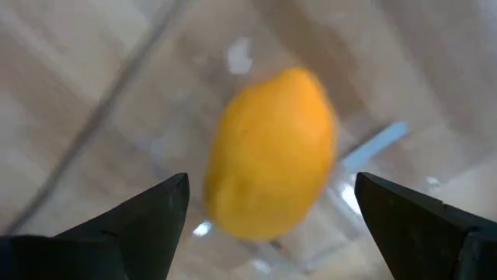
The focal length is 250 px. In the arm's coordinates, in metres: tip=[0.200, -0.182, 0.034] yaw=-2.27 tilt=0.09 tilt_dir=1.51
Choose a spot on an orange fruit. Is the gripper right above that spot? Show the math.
Orange fruit: at (270, 152)
Spot straight below the gripper: (277, 184)
Gap right in the picture ≈ -0.003 m
Gap up in the picture ≈ 0.019 m
Picture right, in the arm's axes = (cos(yaw), sin(yaw)) = (cos(-2.27), sin(-2.27)) = (-0.644, -0.765)
Picture up, in the arm's axes = (-sin(yaw), cos(yaw)) = (0.765, -0.644)
Move = gap right × picture right + gap up × picture up = -0.003 × (-0.644, -0.765) + 0.019 × (0.765, -0.644) = (0.016, -0.010) m
New position = tip + move = (0.200, -0.182) + (0.016, -0.010) = (0.216, -0.192) m
Distance to move = √(0.016² + (-0.010)²) = 0.019 m
Lined up (within 0.02 m)? 0.019 < 0.02, so yes
